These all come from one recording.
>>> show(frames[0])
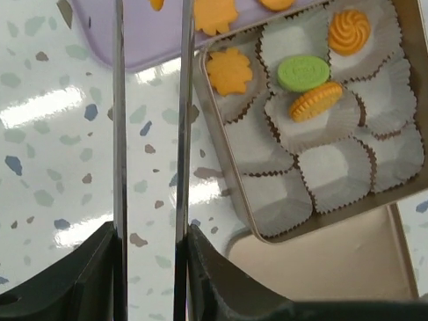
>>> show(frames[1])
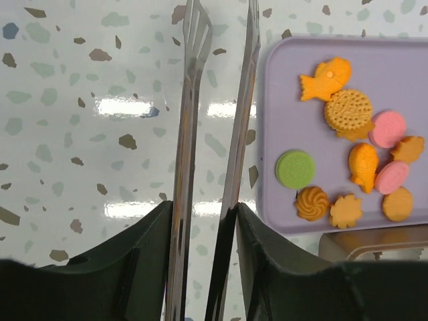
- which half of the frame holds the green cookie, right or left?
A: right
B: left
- A
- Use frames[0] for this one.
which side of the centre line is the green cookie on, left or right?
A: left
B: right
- B
